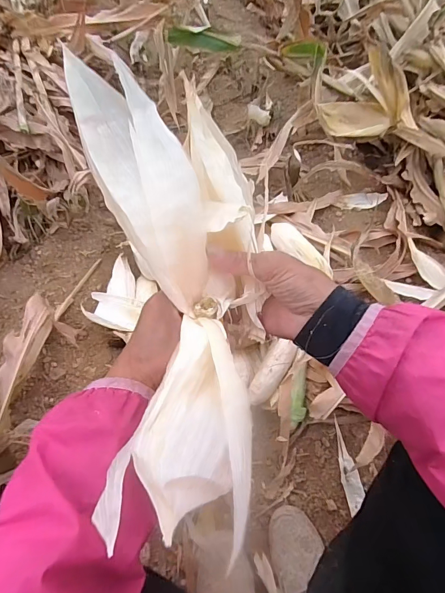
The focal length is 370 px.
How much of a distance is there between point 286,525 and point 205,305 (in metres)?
0.455

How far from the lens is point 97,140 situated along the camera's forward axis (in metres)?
0.270

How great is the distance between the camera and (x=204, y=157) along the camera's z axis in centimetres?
31.5

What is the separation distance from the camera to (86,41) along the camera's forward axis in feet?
4.899

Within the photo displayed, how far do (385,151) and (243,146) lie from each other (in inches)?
18.86

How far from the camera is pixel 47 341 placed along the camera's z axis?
75.8cm

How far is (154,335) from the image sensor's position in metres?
0.298

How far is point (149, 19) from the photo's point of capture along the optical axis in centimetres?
160.2

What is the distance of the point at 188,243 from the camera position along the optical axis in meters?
0.285

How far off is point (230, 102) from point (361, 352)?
143.5 cm

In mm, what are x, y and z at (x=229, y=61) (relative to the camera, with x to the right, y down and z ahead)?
(31, -1020, 1592)

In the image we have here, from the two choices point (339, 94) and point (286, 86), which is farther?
point (286, 86)

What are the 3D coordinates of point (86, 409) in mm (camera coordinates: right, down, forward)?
(-96, 80, 260)

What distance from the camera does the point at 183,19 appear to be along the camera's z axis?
1.437 m

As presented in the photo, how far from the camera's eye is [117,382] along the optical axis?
0.911 ft

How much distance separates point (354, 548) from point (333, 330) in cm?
29.8

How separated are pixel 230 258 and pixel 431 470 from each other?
8.51 inches

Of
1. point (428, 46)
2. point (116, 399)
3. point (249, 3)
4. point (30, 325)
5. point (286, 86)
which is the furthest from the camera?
point (249, 3)

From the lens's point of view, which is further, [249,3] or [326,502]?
[249,3]

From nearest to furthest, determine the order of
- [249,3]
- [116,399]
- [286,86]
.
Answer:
[116,399] < [286,86] < [249,3]

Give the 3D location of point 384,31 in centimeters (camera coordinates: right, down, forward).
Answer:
(55.8, -91.1, 126.0)

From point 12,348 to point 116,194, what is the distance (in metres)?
0.490

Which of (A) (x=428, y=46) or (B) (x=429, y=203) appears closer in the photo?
(B) (x=429, y=203)
